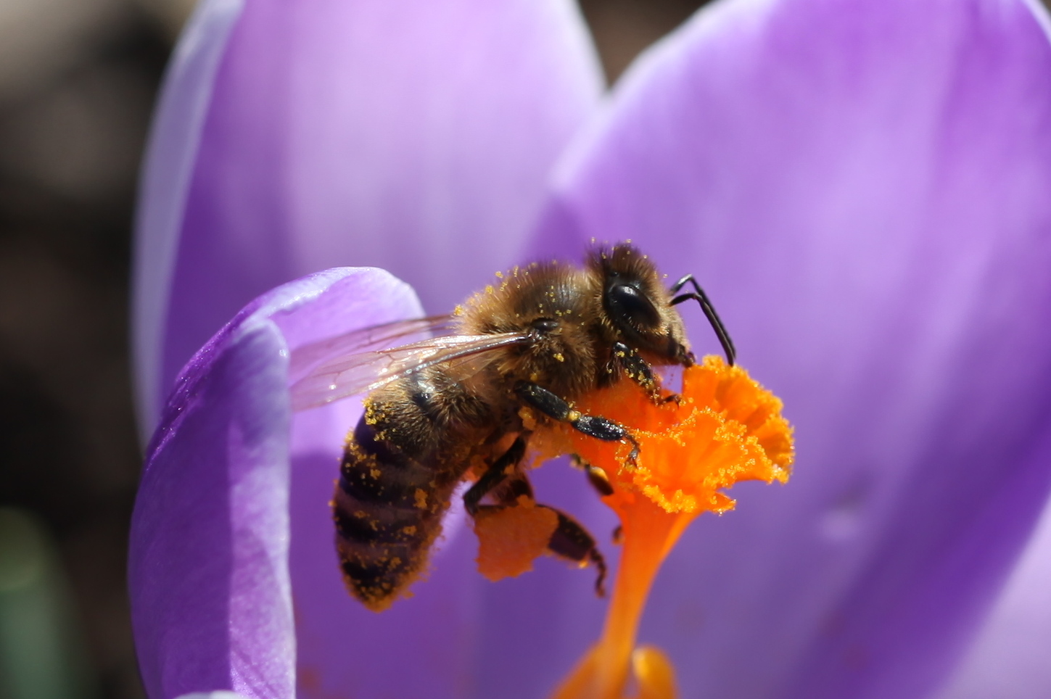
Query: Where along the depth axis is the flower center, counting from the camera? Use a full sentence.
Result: In camera coordinates, the flower center has a depth of 7 cm.
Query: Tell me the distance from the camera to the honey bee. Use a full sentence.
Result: From where the picture was taken, the honey bee is about 7 cm away.
